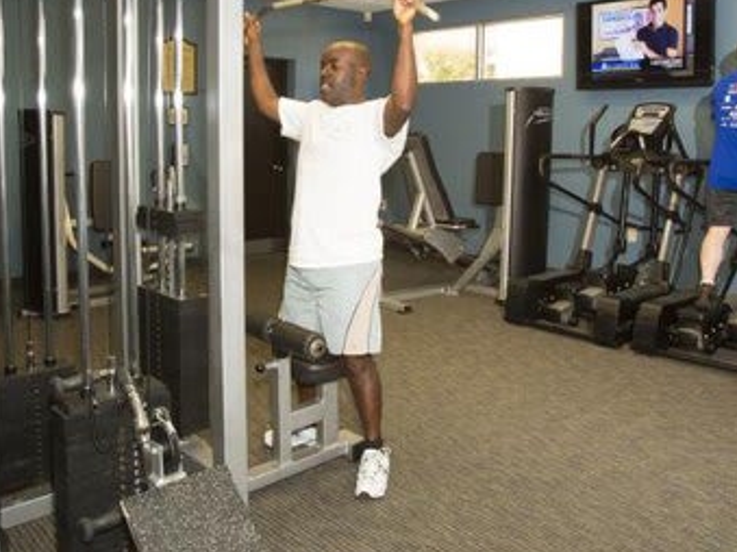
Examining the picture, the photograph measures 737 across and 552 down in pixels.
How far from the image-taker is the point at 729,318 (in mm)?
4274

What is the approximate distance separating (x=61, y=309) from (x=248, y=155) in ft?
10.0

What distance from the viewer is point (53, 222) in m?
4.75

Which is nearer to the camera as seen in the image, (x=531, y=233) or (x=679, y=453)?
(x=679, y=453)

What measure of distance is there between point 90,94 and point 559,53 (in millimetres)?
4096

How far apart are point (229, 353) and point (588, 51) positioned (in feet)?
16.0

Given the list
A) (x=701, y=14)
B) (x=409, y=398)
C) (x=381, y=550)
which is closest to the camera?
(x=381, y=550)

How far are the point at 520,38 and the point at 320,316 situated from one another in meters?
5.00

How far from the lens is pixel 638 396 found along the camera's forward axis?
3.70m

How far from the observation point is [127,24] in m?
1.81

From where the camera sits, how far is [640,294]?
4612mm

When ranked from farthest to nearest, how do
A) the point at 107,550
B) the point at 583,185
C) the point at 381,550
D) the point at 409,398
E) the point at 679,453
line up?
the point at 583,185
the point at 409,398
the point at 679,453
the point at 381,550
the point at 107,550

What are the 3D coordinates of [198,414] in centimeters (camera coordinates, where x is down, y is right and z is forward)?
(39, -49, 215)

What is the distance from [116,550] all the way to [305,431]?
118 centimetres

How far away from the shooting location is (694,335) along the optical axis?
4.27 meters

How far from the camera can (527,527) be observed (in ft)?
8.25

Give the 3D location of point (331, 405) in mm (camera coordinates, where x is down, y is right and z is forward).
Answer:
(503, -144, 2955)

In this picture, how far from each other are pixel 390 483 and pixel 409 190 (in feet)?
16.4

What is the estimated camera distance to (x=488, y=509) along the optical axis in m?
2.63

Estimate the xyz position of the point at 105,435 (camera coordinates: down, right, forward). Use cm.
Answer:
(36, -61, 175)

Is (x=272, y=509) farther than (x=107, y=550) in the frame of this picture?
Yes

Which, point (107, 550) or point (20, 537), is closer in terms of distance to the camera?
point (107, 550)

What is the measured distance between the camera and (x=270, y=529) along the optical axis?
8.25ft
